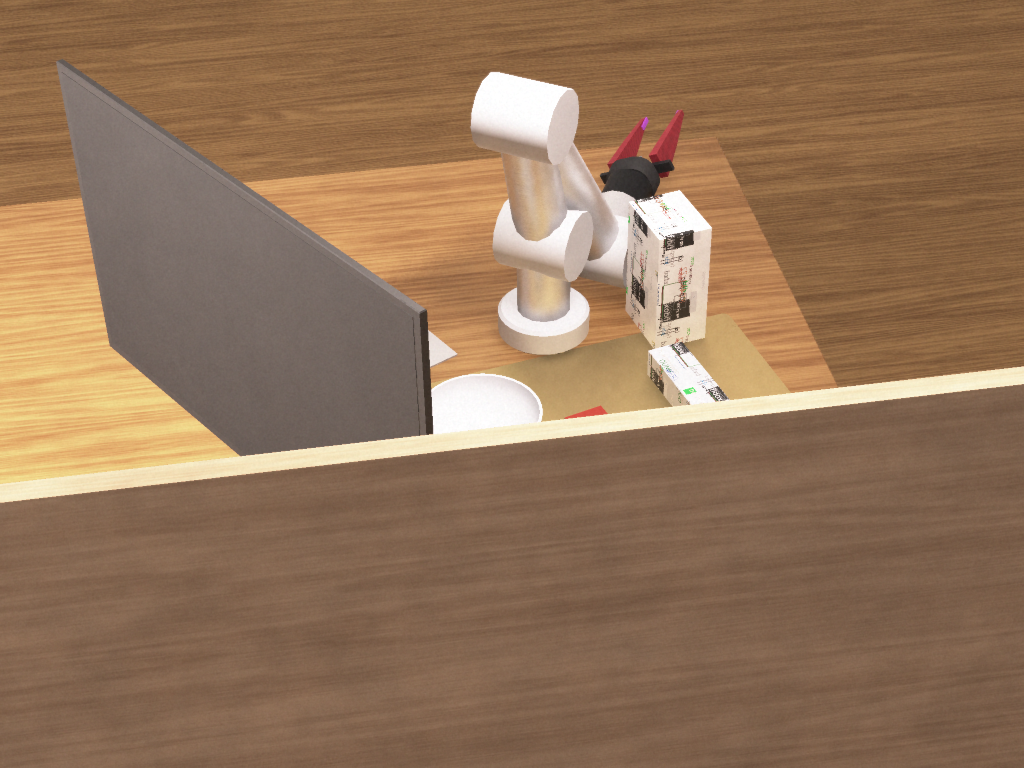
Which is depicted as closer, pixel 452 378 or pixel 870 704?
pixel 870 704

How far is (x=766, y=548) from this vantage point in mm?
1410

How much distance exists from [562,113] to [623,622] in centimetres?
71.0

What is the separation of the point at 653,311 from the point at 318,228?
500 mm

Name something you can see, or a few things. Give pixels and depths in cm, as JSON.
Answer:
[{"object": "box", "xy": [667, 269], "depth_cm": 211.2}]

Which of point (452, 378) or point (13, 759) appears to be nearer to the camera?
point (13, 759)

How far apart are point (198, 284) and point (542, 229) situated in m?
0.445

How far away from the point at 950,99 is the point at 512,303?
92.45 inches

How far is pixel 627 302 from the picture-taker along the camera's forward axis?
2.230 meters

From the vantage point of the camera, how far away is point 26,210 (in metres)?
2.442

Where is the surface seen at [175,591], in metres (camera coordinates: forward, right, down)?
(1.339, -0.246, 0.152)

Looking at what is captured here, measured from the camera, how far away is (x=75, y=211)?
2438 millimetres

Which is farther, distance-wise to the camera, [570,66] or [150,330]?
[570,66]

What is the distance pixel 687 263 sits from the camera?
2118mm

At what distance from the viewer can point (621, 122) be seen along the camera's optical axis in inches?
164.60

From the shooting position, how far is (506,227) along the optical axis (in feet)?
6.909

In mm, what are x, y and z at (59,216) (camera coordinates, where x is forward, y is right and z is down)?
(2429, -600, -222)

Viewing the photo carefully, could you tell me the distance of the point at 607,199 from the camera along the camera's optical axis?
2.259 metres
